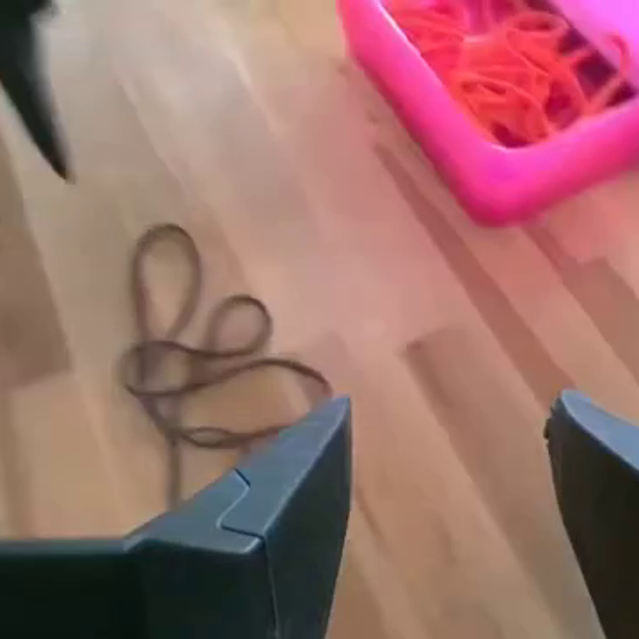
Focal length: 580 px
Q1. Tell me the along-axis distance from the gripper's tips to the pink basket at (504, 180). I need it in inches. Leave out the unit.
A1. 6.2

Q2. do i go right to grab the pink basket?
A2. yes

